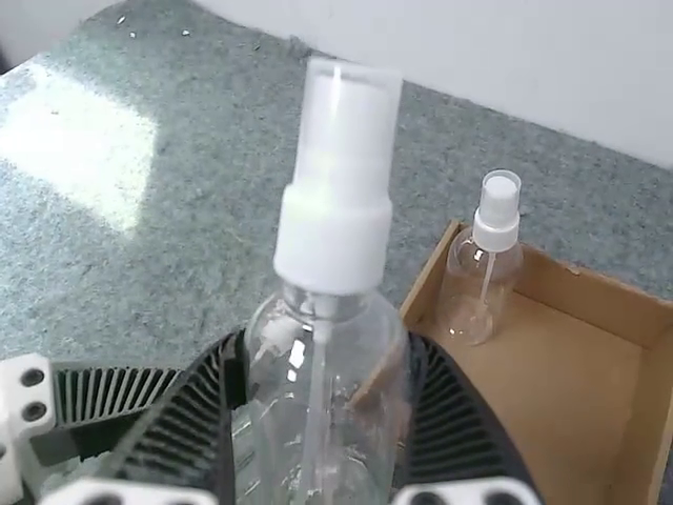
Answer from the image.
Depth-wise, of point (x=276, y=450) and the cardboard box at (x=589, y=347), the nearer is point (x=276, y=450).
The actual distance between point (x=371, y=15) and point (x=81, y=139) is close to 37.9 centimeters.
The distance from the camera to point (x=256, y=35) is 65.6 centimeters.
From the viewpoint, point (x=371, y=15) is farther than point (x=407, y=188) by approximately 10.2 centimeters.
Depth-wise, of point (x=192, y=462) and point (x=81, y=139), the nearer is point (x=192, y=462).
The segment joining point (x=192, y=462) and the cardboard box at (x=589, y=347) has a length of 39.1 centimeters.
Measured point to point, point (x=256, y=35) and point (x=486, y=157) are 36.3 centimeters apart.
